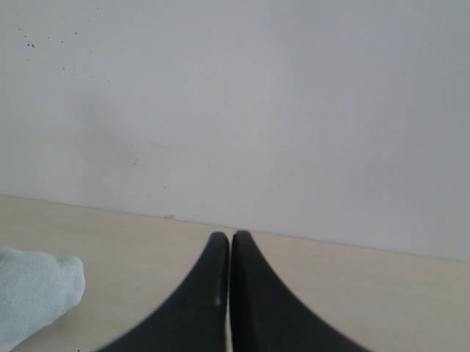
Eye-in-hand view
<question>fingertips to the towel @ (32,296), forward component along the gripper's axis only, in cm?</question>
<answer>Roughly 19.8 centimetres.</answer>
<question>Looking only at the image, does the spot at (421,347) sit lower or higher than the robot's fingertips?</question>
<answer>Lower.</answer>
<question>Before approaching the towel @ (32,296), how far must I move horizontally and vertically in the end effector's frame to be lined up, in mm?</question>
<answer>Left by 200 millimetres, then down by 185 millimetres.</answer>
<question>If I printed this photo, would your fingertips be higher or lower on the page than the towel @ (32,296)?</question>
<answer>Higher.</answer>
